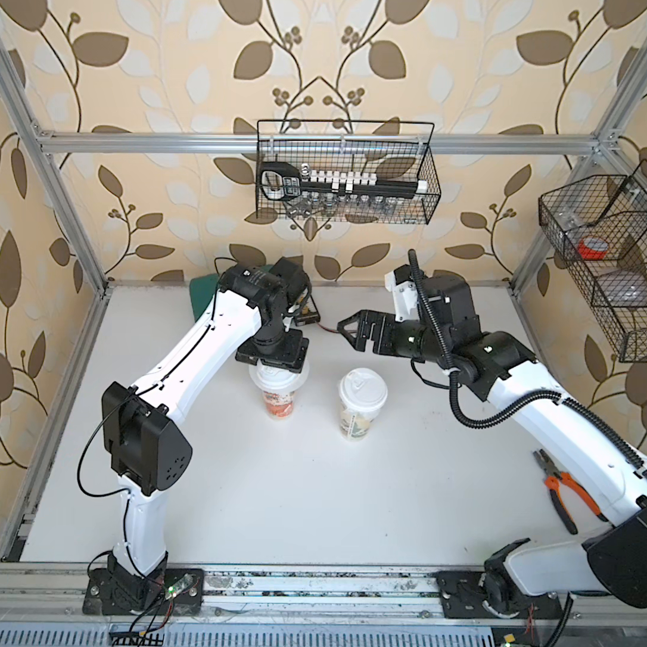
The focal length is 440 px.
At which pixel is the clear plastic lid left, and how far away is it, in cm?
(278, 476), 88.4 cm
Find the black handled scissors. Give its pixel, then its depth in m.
(286, 170), 0.815 m
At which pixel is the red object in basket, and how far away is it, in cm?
(590, 248), 82.7 cm
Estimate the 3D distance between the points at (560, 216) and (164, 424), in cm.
86.4
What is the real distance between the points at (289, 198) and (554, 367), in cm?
80.3
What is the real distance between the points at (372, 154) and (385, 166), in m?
0.048
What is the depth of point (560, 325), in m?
1.137
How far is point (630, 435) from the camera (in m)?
0.885
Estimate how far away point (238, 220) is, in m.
1.113
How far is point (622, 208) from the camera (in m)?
0.850
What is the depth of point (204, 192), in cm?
105.0
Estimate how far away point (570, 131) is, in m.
0.936
